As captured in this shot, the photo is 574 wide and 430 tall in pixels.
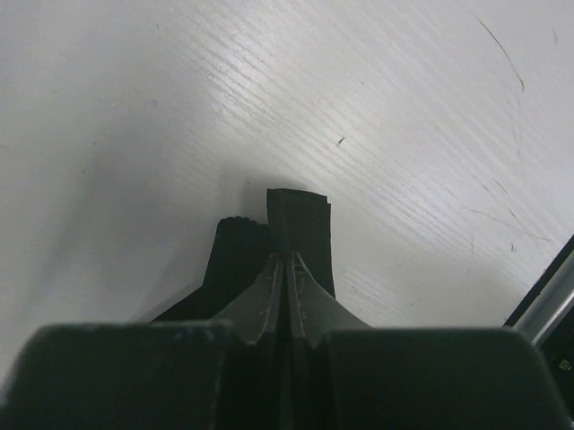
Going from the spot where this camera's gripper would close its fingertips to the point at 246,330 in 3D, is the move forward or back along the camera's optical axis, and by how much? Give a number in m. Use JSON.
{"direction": "back", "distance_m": 0.078}

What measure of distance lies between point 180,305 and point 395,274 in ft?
0.388

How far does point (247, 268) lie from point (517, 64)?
0.173m

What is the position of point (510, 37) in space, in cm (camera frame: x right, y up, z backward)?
(11.1, 9.1, -17.3)

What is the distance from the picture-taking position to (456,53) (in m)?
0.168

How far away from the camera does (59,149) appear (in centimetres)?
13.4

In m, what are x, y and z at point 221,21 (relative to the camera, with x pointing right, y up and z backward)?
(-0.026, 0.078, -0.136)

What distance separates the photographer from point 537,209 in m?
0.215

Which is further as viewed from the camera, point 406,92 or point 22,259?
point 406,92

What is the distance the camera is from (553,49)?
0.182 metres

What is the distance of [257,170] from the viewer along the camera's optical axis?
158 mm

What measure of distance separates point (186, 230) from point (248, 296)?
0.241 feet

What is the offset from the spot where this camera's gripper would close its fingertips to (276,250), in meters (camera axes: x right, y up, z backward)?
(-0.004, 0.004, -0.011)

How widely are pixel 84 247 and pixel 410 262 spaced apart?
0.165m

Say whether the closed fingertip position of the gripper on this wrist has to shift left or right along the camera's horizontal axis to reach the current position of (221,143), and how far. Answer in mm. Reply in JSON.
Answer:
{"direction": "left", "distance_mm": 27}

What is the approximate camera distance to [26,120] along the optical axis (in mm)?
128

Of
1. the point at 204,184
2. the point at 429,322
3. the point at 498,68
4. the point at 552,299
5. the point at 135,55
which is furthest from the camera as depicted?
the point at 552,299

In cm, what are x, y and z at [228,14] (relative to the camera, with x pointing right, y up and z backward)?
(-2.3, 8.0, -13.6)

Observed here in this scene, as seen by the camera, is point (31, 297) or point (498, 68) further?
point (498, 68)

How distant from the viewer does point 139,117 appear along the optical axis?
138 millimetres

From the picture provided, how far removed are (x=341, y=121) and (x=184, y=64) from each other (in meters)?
0.072

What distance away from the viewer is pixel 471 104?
0.179m

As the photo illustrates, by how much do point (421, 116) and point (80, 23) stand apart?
0.493 feet

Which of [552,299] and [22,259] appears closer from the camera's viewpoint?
[22,259]

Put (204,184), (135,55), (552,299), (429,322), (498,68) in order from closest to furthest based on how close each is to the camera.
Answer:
(135,55) < (204,184) < (498,68) < (429,322) < (552,299)

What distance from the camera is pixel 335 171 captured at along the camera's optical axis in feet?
0.556

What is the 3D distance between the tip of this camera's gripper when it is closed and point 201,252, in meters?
0.041
